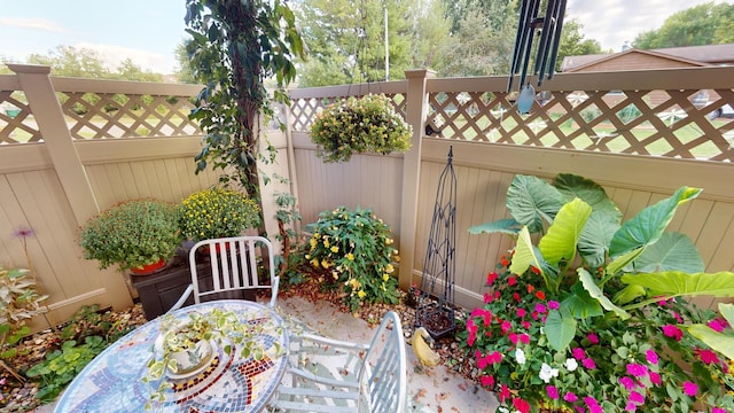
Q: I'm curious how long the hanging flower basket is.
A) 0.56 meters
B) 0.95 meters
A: A)
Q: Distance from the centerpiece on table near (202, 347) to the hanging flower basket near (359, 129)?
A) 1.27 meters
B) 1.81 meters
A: A)
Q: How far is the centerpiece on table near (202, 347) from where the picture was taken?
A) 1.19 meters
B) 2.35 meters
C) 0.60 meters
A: A)
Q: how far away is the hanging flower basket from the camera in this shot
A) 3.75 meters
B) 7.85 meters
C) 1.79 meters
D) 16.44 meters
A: C)
